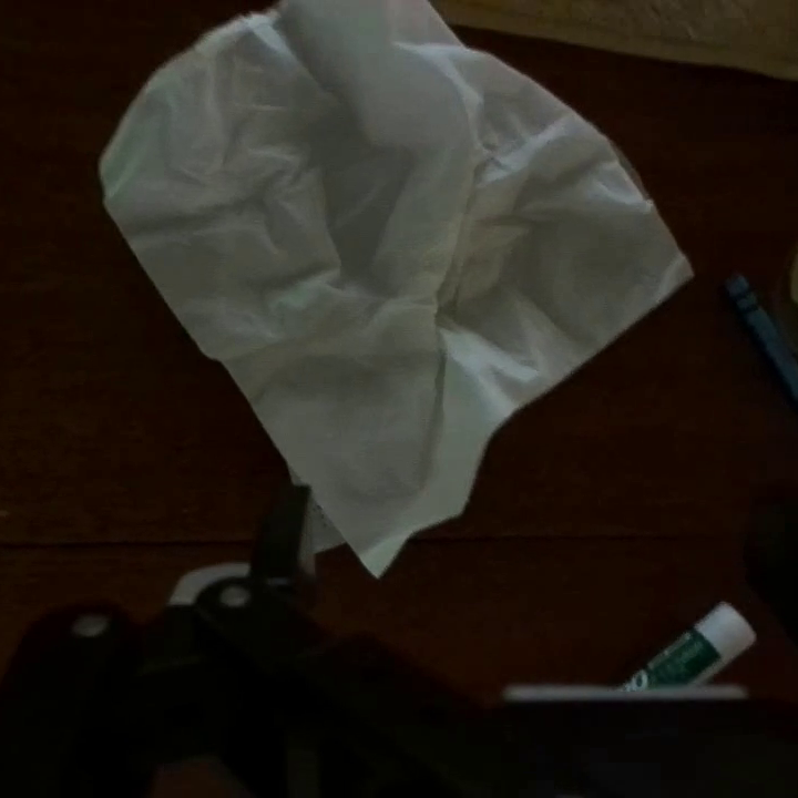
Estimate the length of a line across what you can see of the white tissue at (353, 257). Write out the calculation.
Physical span ≈ 15.6 cm
Edges: (218, 359), (560, 103)
Span in pixels = √((560 - 218)² + (359 - 103)²) = 427 px
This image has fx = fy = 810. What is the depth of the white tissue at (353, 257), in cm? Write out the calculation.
Distance from the camera = focal length × physical span / span in pixels = 810 × 15.6 / 427 = 29.6 cm
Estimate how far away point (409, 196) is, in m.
0.289
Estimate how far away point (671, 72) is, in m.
0.321
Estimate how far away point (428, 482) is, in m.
0.306
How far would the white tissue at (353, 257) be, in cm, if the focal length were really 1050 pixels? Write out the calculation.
Distance from the camera = focal length × physical span / span in pixels = 1050 × 15.6 / 427 = 38.4 cm
